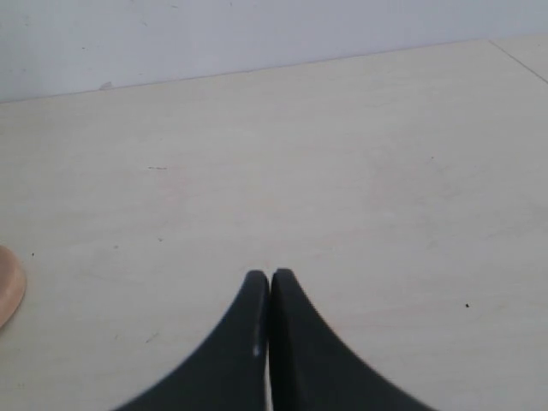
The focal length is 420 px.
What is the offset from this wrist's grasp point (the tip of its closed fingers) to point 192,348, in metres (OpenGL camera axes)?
(-0.054, -0.076, -0.166)

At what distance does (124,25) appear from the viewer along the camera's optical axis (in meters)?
0.597

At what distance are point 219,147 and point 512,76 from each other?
15.08 inches

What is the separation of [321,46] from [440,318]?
46.9 centimetres

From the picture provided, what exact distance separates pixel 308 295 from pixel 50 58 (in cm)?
53.6

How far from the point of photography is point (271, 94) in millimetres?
582

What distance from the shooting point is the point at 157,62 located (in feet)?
2.080

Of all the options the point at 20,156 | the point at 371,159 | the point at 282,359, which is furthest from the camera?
the point at 20,156

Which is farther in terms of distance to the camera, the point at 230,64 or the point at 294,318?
the point at 230,64

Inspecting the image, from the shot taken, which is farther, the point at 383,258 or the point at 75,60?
the point at 75,60

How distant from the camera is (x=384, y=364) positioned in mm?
263

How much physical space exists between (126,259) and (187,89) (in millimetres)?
336

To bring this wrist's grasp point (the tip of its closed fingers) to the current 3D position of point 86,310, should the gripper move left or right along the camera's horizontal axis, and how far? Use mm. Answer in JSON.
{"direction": "left", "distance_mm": 141}

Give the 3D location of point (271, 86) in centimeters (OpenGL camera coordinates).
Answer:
(-0.3, 14.5, -60.2)

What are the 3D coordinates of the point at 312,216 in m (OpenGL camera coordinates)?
(0.035, -0.025, -0.377)

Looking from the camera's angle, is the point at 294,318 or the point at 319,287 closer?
the point at 294,318

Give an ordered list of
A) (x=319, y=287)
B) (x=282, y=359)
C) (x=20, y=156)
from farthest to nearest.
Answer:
(x=20, y=156) → (x=319, y=287) → (x=282, y=359)

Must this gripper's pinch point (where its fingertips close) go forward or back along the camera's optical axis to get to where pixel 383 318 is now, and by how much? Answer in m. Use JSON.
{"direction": "forward", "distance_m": 0.169}

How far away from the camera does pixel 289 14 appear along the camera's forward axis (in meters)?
0.609

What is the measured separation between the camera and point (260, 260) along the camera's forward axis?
13.46 inches

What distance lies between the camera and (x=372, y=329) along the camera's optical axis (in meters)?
0.283

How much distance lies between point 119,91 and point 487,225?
53.7 centimetres

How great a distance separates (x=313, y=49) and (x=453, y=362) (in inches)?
19.69

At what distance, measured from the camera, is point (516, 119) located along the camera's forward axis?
0.464 meters

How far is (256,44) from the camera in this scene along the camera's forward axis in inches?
24.82

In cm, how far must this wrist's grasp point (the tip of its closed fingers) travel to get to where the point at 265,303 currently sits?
2.5

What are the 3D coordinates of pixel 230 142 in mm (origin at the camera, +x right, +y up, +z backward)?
(-49, 54, -494)
